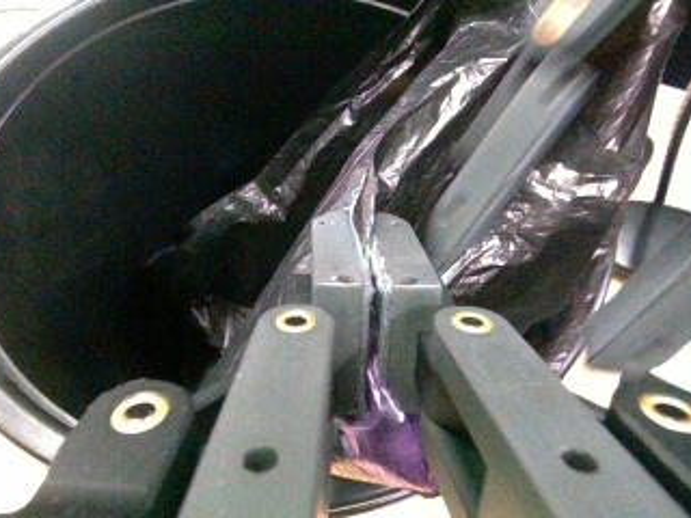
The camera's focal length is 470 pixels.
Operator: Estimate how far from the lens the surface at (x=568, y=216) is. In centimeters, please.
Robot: Roughly 14.0 cm
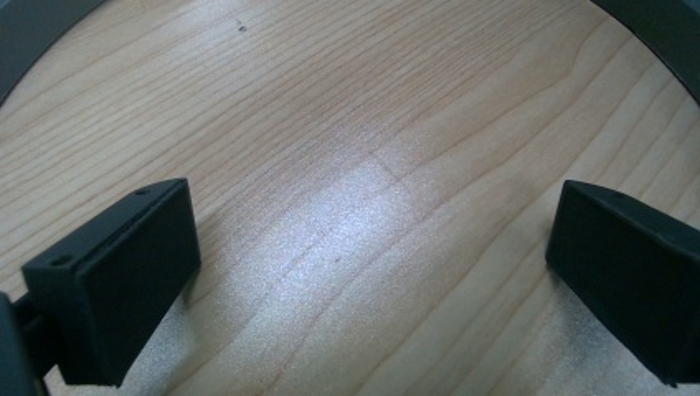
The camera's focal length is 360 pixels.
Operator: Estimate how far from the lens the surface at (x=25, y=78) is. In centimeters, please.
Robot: Roughly 11.7 cm
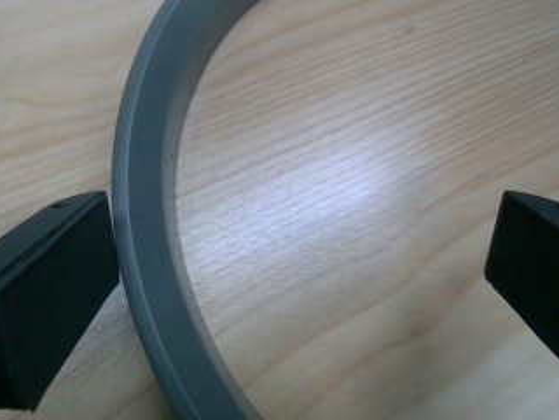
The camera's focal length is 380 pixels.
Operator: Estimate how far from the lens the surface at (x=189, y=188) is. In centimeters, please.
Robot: Roughly 12.4 cm
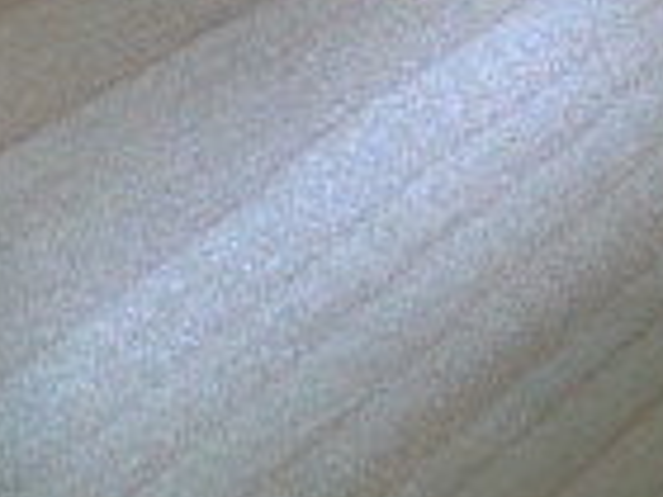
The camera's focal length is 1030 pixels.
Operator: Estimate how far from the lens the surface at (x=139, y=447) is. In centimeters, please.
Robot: Roughly 9.3 cm
